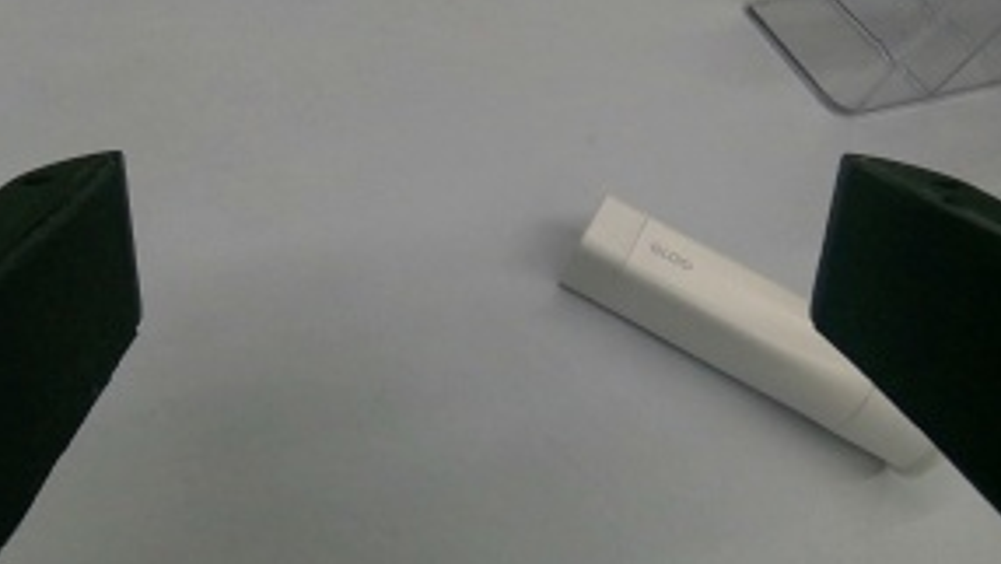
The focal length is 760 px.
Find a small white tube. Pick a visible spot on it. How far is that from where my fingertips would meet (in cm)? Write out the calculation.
Where the fingertips would meet: at (495, 192), depth ≈ 11.2 cm
Small white tube: at (680, 292), depth ≈ 17.9 cm
Ahead = object depth - fingertip depth = 17.9 - 11.2 = 6.7 cm
Right of the fingertips ≈ 5.0 cm
Down from the fingertips ≈ 2.5 cm
Total distance = √(ahead² + right² + down²) = √(6.7² + 5.0² + 2.5²) = 8.7 cm
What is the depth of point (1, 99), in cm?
20.5
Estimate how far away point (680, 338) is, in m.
0.18
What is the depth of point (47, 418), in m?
0.07
